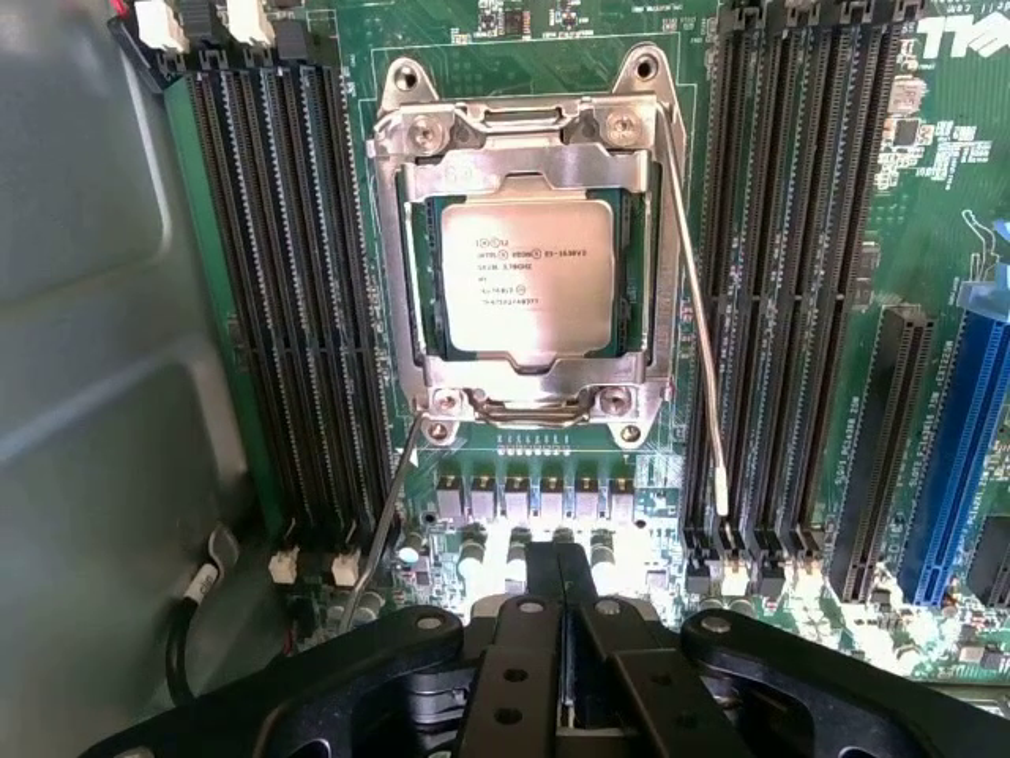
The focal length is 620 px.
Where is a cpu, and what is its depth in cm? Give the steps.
Pixel: (524, 281)
Endpoints: (442, 281), (614, 281)
Apparent span = 614 - 442 = 172 px
Actual span ~ 4.4 cm
Depth = focal length * actual span / apparent span = 620 * 4.4 / 172 = 15.9 cm
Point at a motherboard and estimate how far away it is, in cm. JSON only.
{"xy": [365, 32], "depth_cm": 14.6}
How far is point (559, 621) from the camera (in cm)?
10.6
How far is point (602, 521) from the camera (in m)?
0.191
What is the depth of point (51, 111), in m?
0.127
